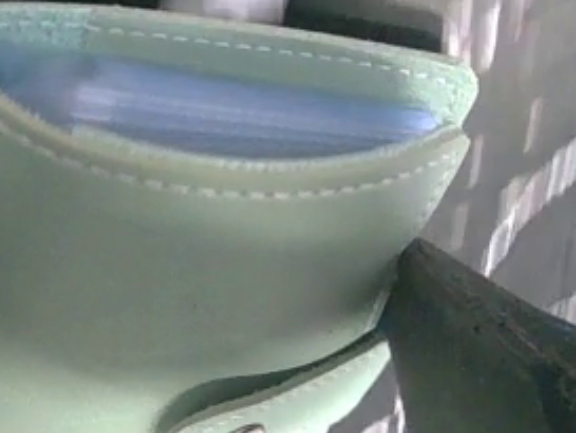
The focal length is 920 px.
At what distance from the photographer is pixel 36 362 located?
126mm

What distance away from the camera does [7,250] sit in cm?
11.8

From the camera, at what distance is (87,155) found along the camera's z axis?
106 mm

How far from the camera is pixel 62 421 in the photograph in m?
0.131

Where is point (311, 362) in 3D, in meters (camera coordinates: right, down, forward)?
(0.003, 0.021, 0.138)

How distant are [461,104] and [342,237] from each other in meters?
0.035

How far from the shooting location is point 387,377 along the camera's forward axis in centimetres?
19.1

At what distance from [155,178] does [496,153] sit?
70 mm

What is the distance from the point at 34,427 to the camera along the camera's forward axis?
0.432 feet

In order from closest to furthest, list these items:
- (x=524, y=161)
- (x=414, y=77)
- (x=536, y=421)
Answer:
(x=536, y=421)
(x=414, y=77)
(x=524, y=161)

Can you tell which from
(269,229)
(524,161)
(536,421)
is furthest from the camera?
(524,161)

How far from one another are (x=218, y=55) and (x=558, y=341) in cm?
5.9

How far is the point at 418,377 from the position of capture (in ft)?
0.449

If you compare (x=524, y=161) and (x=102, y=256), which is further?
(x=524, y=161)

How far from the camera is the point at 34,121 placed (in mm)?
107

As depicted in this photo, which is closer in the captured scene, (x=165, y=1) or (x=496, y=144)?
(x=165, y=1)

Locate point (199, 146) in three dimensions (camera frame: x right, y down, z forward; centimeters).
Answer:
(-1.3, -1.0, 13.0)

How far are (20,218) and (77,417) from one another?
0.107 feet

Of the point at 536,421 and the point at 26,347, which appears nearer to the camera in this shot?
the point at 536,421

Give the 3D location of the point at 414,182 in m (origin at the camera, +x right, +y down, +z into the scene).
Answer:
(0.016, -0.005, 0.125)

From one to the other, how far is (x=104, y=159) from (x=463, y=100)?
63 mm

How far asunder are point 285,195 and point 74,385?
4.2 centimetres

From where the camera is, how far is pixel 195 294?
0.119m
